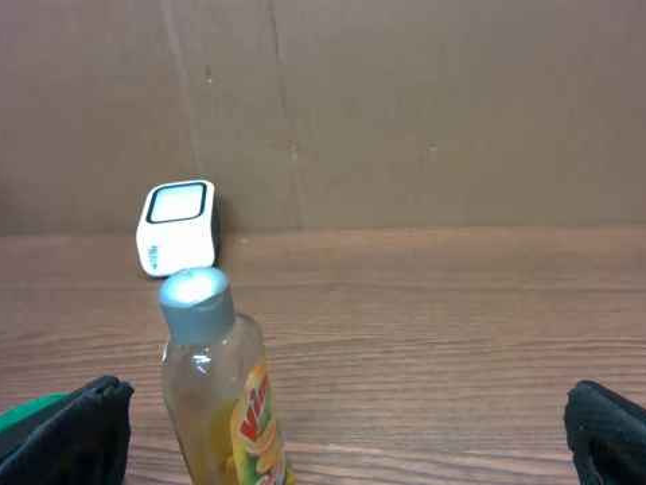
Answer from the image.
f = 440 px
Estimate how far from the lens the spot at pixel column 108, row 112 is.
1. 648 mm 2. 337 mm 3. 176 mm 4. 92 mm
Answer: 1.
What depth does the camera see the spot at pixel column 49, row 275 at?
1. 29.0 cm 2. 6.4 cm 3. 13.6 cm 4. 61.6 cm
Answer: 4.
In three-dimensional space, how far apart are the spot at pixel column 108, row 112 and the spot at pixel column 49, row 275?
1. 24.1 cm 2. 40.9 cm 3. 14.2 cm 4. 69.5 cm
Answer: 1.
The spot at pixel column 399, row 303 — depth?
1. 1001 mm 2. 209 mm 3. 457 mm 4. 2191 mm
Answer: 3.
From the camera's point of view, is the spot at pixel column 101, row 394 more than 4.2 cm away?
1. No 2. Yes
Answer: 2.
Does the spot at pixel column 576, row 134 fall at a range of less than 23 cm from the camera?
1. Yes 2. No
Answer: 2.
